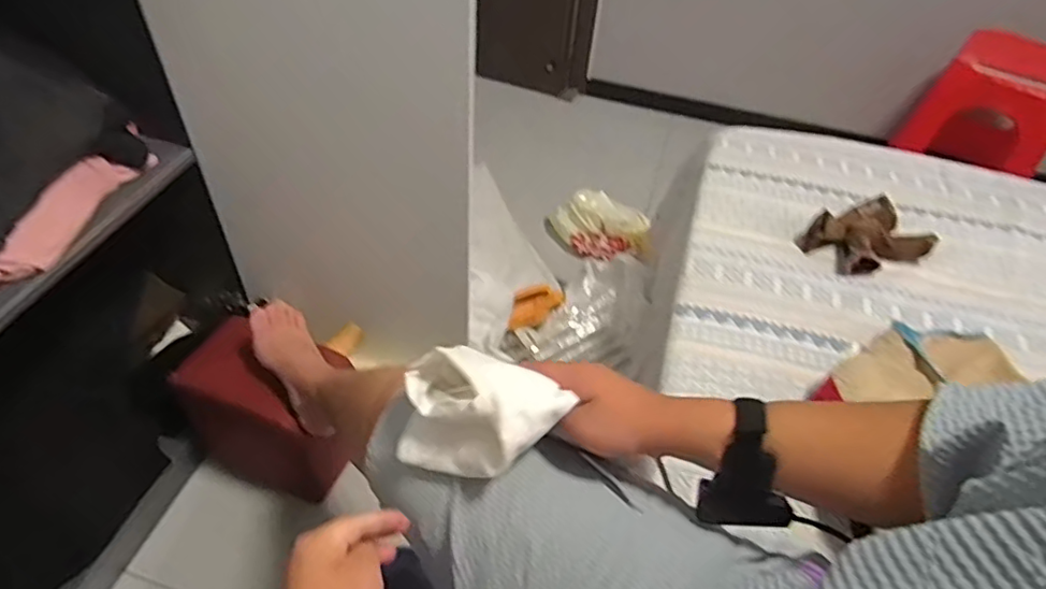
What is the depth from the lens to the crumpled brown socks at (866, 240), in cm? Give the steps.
Edges: (794, 242), (939, 238)
Real size across the line of sight: about 22.9 cm
Size in the image = sqrt((939 - 794)^2 + (242 - 238)^2) = 145 px
Focal length: about 630 px
Distance = focal length * real size / size in the image = 630 * 22.9 / 145 = 99.5 cm
